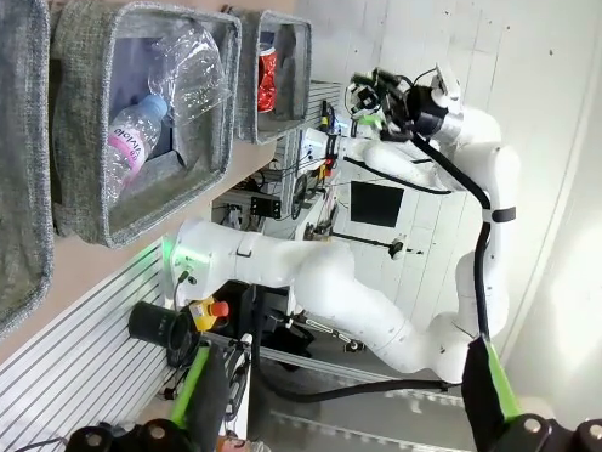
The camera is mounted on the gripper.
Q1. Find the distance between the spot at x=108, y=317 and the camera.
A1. 753 millimetres.

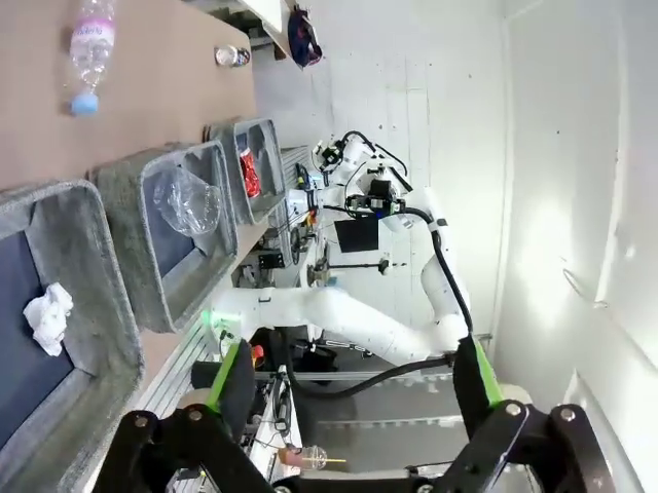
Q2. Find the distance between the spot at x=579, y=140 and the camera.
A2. 2137 millimetres.

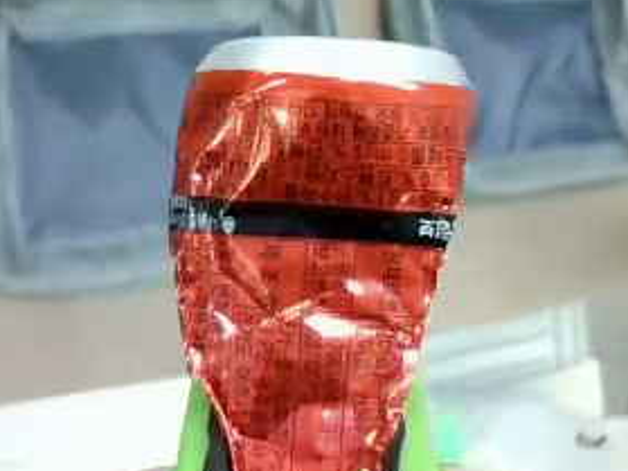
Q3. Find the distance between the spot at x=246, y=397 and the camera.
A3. 122 millimetres.

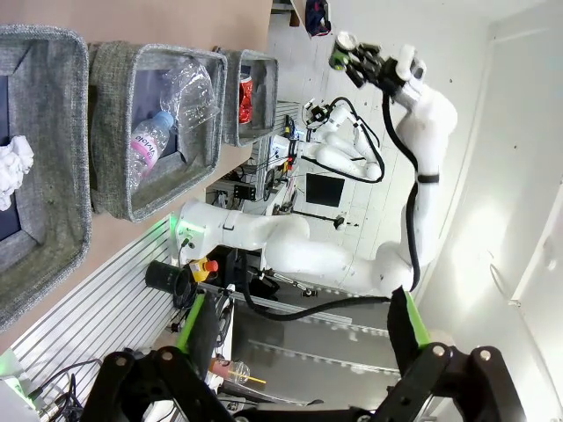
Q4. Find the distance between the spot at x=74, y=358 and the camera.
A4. 531 millimetres.

